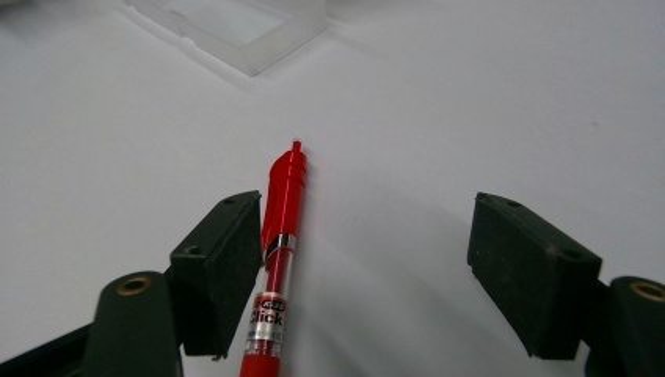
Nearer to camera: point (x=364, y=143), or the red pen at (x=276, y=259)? the red pen at (x=276, y=259)
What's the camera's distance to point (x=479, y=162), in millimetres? 150 mm
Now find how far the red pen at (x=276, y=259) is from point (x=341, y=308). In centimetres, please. 2.9 cm
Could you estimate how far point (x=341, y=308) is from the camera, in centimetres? 12.1 cm
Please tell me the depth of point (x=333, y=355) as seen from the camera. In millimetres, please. 112 mm
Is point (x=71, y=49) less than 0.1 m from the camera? no
